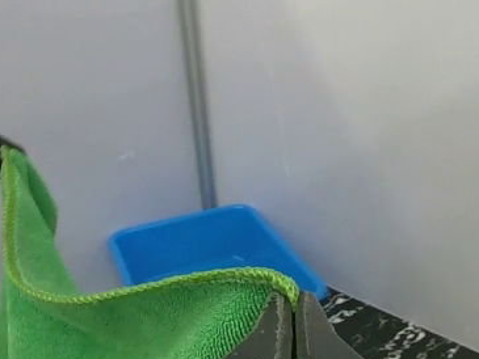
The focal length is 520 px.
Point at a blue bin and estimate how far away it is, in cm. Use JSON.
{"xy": [230, 236], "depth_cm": 114.1}
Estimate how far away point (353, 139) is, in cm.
88.6
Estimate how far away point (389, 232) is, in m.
0.92
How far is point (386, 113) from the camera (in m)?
0.82
